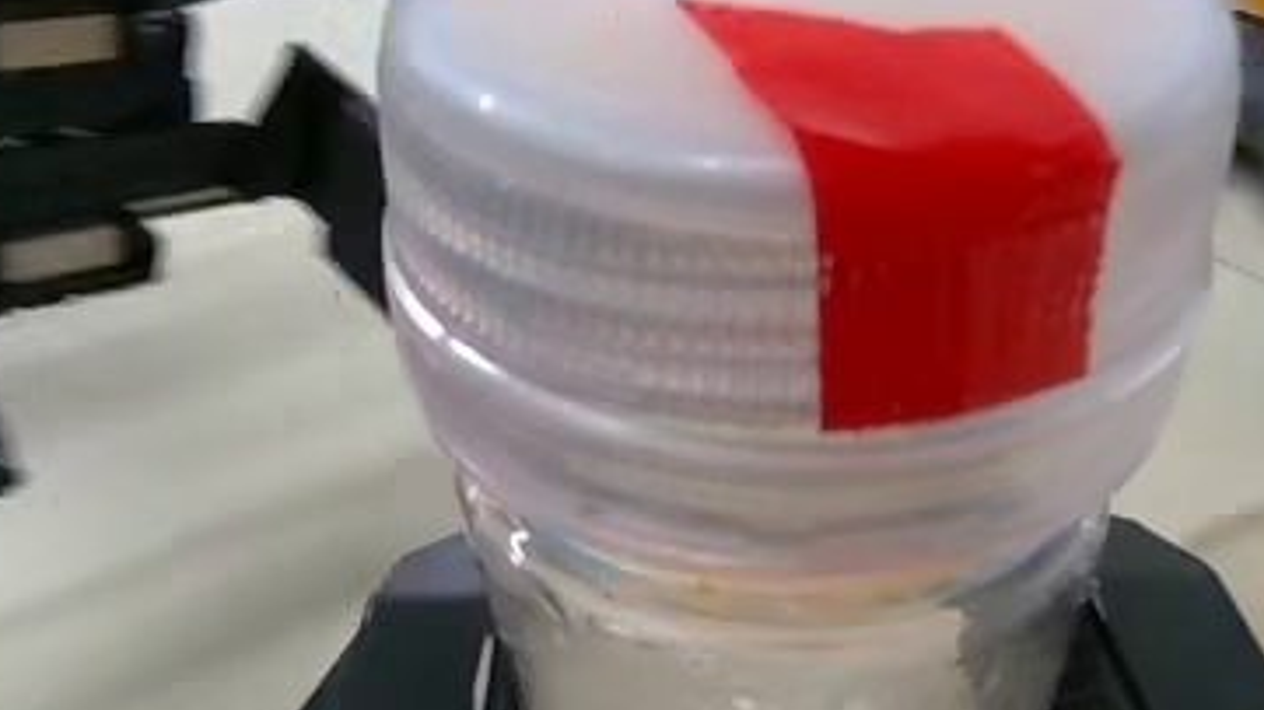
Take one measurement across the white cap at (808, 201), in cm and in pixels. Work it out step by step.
True span ≈ 3.6 cm
Opposite edges: (390, 201), (1213, 201)
Span in pixels = 1213 − 390 = 823 px
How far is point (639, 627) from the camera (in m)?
0.066
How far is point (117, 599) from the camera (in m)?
0.313
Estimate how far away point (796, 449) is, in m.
0.057
